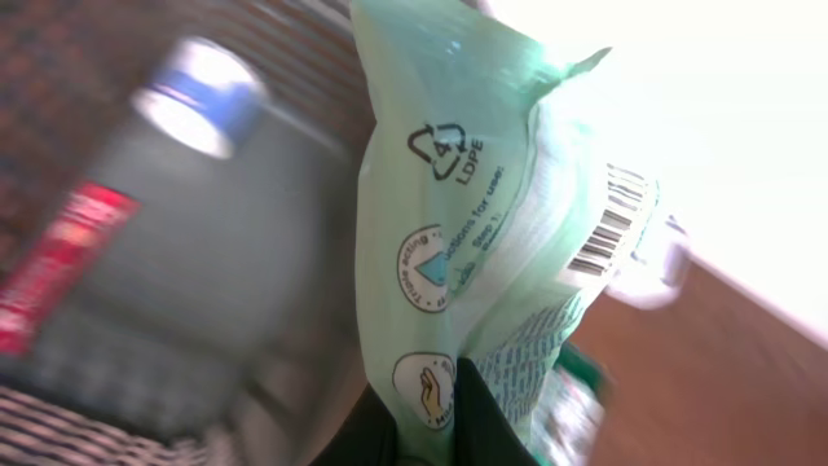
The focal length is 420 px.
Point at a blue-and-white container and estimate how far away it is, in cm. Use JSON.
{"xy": [202, 99], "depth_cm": 40.0}
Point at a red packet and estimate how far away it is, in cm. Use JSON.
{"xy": [98, 209], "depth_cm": 40.0}
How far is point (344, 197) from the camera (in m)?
0.503
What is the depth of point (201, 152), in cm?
45.3
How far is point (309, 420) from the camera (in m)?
0.431
